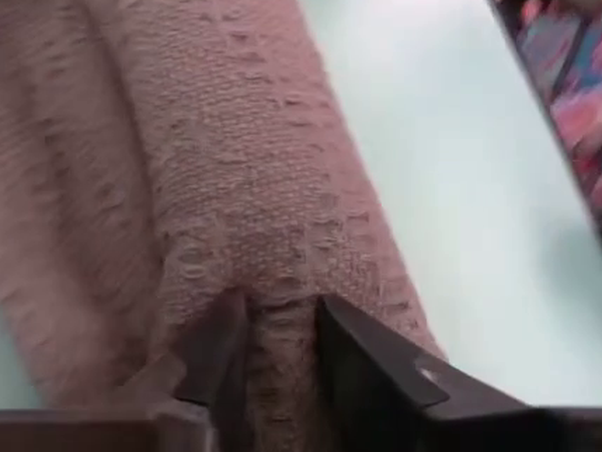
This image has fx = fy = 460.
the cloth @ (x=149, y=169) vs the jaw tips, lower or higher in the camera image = higher
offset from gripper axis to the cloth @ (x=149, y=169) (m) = left: 0.03 / up: 0.03
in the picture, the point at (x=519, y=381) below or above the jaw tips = below
